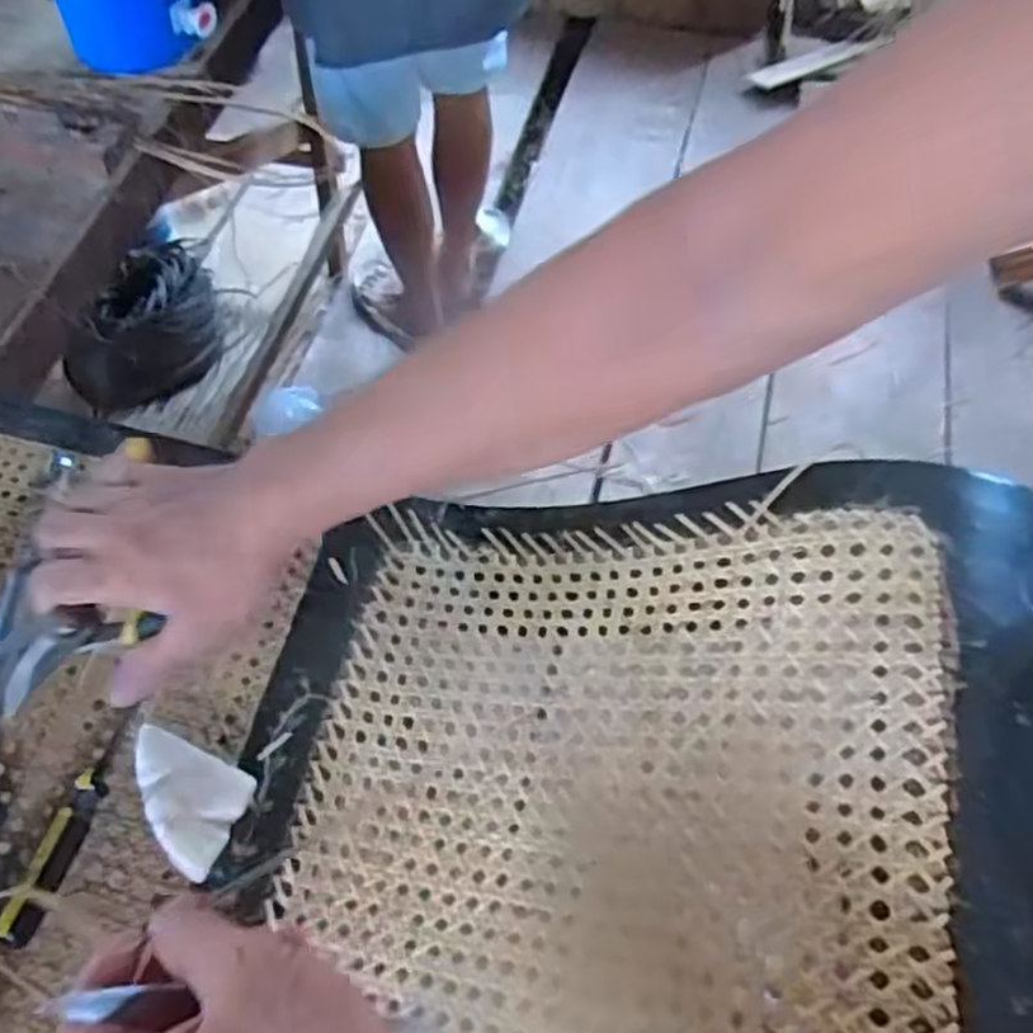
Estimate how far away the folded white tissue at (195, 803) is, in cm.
48.0
